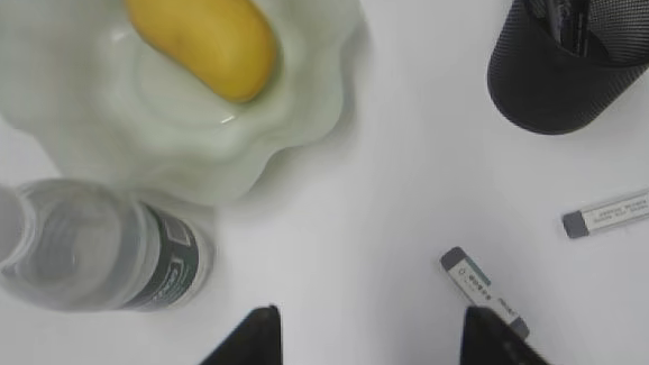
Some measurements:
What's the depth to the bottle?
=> It's 224 mm away.
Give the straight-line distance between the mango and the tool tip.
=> About 263 mm.
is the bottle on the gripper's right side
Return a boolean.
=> False
